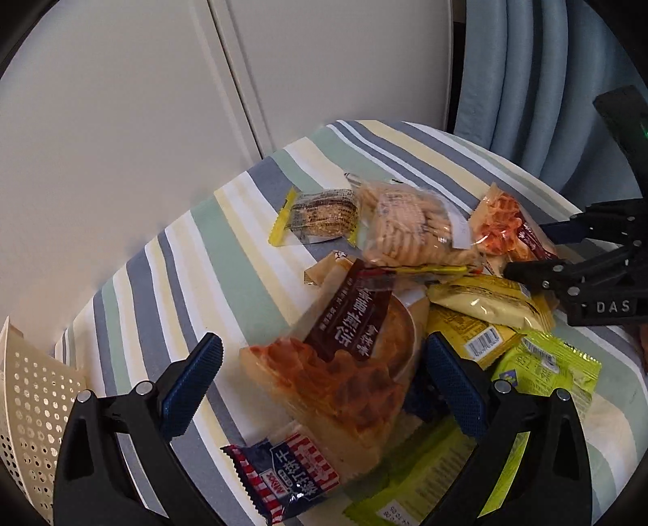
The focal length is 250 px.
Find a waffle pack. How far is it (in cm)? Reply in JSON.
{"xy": [344, 364], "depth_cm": 9.0}
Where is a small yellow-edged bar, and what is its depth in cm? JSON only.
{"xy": [320, 218], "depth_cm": 17.4}
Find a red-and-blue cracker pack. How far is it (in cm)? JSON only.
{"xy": [284, 477], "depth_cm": 8.7}
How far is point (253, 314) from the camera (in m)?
0.162
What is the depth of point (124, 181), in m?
0.166
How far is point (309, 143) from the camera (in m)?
0.256
